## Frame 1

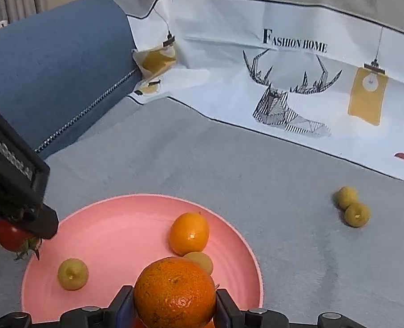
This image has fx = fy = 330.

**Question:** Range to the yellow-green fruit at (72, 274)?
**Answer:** 0.247 m

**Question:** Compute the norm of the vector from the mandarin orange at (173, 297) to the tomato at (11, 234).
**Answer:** 0.111 m

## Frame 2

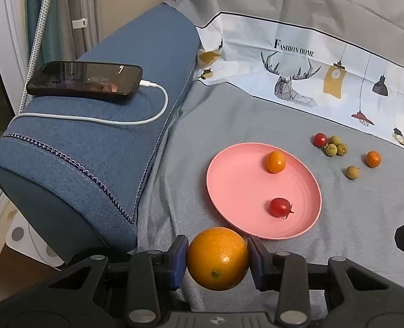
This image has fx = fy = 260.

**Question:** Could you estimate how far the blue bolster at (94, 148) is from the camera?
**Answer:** 0.266 m

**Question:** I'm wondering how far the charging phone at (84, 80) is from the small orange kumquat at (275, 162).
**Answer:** 0.335 m

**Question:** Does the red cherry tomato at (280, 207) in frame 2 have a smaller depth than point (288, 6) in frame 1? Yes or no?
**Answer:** yes

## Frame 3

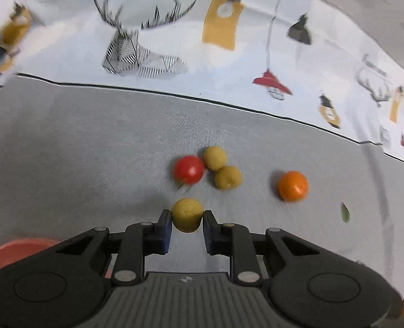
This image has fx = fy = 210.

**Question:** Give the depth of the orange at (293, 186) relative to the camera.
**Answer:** 0.228 m

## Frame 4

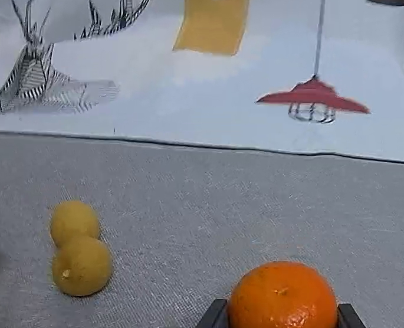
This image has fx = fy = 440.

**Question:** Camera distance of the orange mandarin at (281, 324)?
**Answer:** 0.117 m

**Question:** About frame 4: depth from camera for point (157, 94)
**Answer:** 0.332 m

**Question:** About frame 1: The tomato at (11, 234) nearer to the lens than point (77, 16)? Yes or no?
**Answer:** yes

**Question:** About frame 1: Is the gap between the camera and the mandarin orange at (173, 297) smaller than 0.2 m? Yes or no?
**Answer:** yes

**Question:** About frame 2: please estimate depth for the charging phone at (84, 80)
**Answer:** 0.306 m

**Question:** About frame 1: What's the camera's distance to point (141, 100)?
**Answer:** 0.522 m

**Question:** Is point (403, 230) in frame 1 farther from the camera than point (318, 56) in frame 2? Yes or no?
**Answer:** no

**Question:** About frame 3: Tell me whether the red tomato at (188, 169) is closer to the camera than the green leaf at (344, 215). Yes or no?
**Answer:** yes

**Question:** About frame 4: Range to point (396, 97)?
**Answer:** 0.312 m

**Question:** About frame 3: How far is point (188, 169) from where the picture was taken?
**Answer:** 0.207 m

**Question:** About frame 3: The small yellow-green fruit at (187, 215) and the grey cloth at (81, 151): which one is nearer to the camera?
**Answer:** the small yellow-green fruit

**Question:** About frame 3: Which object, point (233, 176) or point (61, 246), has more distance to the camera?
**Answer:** point (233, 176)

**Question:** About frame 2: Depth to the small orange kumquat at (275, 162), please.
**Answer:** 0.440 m

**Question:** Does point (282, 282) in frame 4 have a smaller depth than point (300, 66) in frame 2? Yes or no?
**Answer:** yes

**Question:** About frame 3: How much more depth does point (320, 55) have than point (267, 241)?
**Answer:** 0.260 m

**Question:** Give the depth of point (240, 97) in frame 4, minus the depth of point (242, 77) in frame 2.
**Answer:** -0.343 m

